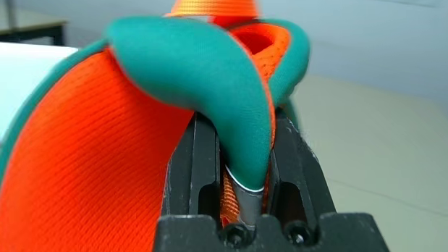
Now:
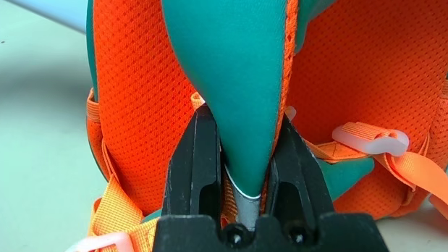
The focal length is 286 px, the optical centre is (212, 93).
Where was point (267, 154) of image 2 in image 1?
moved
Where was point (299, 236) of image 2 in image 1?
on the gripper
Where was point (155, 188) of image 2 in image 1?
out of view
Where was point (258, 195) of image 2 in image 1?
moved
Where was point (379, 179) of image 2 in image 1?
out of view
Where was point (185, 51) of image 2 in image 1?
moved
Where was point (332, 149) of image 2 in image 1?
out of view
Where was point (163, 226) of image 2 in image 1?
on the gripper
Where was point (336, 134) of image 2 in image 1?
out of view
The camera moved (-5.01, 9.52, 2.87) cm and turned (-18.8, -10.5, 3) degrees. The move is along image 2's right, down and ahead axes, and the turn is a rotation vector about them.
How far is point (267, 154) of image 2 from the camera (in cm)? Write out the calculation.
Match in image 1: it moved, so can't triangulate
Estimated depth ≈ 8.8 cm
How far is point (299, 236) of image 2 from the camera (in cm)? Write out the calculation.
Match in image 1: it moves with the camera, so can't triangulate
Estimated depth ≈ 6.5 cm
